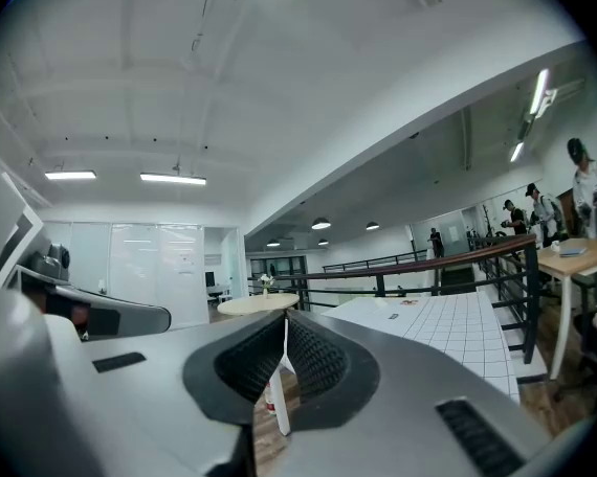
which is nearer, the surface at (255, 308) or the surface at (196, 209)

the surface at (255, 308)

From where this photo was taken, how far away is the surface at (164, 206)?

approximately 292 centimeters

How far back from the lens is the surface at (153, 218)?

approximately 274 centimeters

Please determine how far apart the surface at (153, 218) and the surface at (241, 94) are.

approximately 311 centimeters

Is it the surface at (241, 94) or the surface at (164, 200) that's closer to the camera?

the surface at (241, 94)

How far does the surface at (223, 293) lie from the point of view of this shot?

approximately 458 centimeters

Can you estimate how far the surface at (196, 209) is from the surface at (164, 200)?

approximately 80 centimeters

